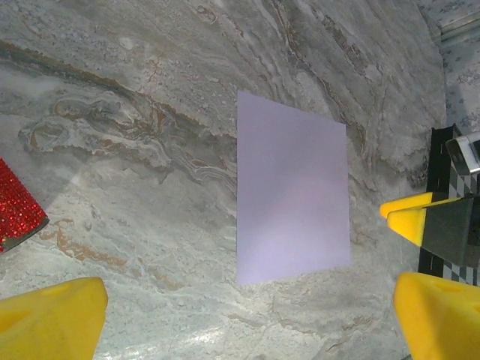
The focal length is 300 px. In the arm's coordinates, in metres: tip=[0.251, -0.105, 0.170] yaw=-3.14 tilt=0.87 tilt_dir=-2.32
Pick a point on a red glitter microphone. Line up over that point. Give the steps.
Red glitter microphone: pixel (22, 217)
Spot straight below the gripper: (113, 252)
Gap right in the picture ≈ -0.058 m
Gap up in the picture ≈ 0.024 m
Picture right, in the arm's axes = (cos(yaw), sin(yaw)) = (cos(-3.14), sin(-3.14)) = (-1.000, -0.002)
Picture up, in the arm's axes = (-sin(yaw), cos(yaw)) = (0.002, -1.000)
Move = gap right × picture right + gap up × picture up = -0.058 × (-1.000, -0.002) + 0.024 × (0.002, -1.000) = (0.058, -0.024) m
Target = tip + move = (0.251, -0.105) + (0.058, -0.024) = (0.309, -0.129) m
Length of the move = √(0.058² + (-0.024)²) = 0.063 m
Already lined up (within 0.02 m)? 0.063 ≥ 0.02, so no
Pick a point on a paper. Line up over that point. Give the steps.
Paper: pixel (292, 195)
Spot straight below the gripper: (113, 252)
Gap right in the picture ≈ 0.195 m
Gap up in the picture ≈ 0.054 m
Picture right, in the arm's axes = (cos(yaw), sin(yaw)) = (cos(-3.14), sin(-3.14)) = (-1.000, -0.002)
Picture up, in the arm's axes = (-sin(yaw), cos(yaw)) = (0.002, -1.000)
Move = gap right × picture right + gap up × picture up = 0.195 × (-1.000, -0.002) + 0.054 × (0.002, -1.000) = (-0.195, -0.054) m
Target = tip + move = (0.251, -0.105) + (-0.195, -0.054) = (0.056, -0.159) m
Length of the move = √((-0.195)² + (-0.054)²) = 0.202 m
Already lined up (within 0.02 m)? 0.202 ≥ 0.02, so no
